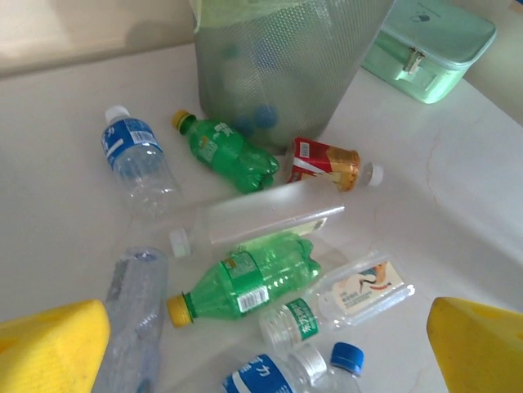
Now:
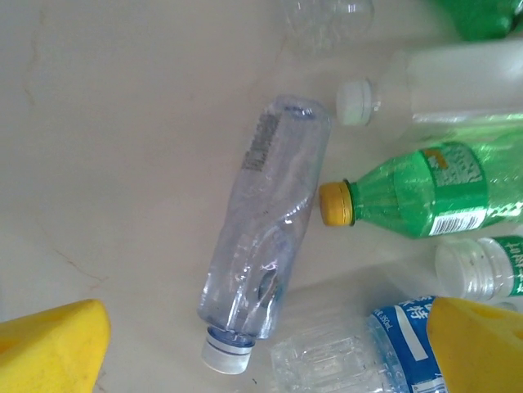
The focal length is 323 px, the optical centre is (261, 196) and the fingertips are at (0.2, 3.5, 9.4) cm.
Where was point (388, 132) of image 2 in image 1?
[206, 254]
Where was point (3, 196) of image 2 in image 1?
out of view
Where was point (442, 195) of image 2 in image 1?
[236, 283]
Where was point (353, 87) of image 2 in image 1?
[175, 234]
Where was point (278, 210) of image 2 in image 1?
[133, 322]
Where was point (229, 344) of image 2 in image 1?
out of view
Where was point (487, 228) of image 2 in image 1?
[280, 298]
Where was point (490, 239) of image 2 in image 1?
[283, 305]
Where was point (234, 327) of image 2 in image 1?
out of view
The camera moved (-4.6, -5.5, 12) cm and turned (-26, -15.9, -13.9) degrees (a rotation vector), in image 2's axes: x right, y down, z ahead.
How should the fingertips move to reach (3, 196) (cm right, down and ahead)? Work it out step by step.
Same point in image 1: out of view, so can't triangulate
Depth ≈ 25.6 cm
Right of the camera ≈ -20.8 cm
Down from the camera ≈ 0.0 cm
Offset = (right, down, depth) − fingertips = (-20.8, 0.0, 25.6) − (0.2, 3.5, 9.4) = (-21.0, -3.5, 16.2) cm
Between the fingers? no
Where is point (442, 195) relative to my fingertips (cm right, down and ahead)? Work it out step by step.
Same point in image 1: (236, 283)
Lens distortion: small
Corrected for the turn = (236, 283) rotated by (26, 15.9, 13.9) degrees = (325, 137)
Parallax in x = 325 − 442 = -117 px
Pixels from centre = 325 − 261 = 64 px
Depth = (focal length × move right − pixels from centre × move ahead) ÷ parallax = (323 × (-4.6) − 64 × 12) ÷ (-117) = (-1485.8 − 768) ÷ (-117) = -2253.8 ÷ (-117) = 19.3 cm
Right of the camera = (x − centre x) × depth ÷ focal length = (442 − 261) × 19.3 ÷ 323 = 10.8 cm
Down from the camera = (y − centre y) × depth ÷ focal length = (195 − 196) × 19.3 ÷ 323 = -0.1 cm
Offset = (right, down, depth) − fingertips = (10.8, -0.1, 19.3) − (0.2, 3.5, 9.4) = (10.6, -3.6, 9.9) cm
Between the fingers? no
